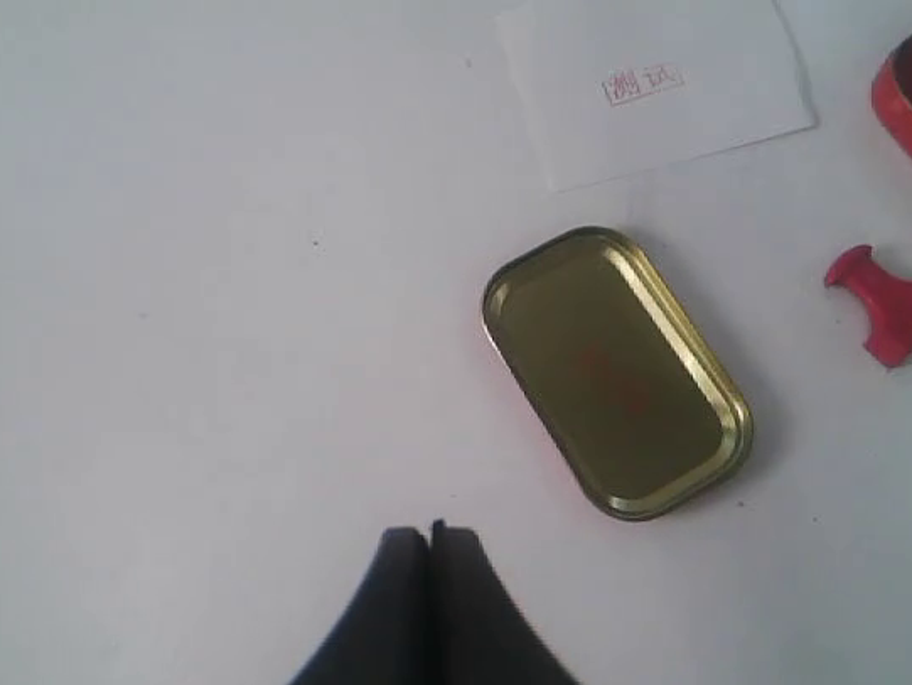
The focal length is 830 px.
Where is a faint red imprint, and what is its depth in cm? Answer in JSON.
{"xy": [627, 85], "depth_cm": 42.8}
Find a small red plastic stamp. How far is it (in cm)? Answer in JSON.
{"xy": [909, 311], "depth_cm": 37.3}
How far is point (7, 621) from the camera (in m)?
0.361
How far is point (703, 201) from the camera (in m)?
0.410
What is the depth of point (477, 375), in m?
0.389
